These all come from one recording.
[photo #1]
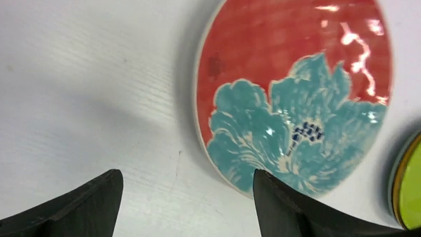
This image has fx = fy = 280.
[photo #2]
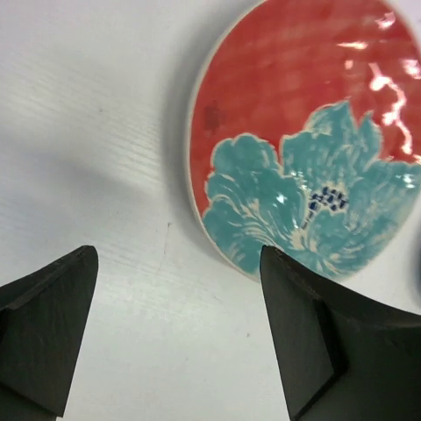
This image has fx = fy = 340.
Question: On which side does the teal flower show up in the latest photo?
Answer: Right.

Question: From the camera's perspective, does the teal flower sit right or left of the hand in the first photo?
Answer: Right.

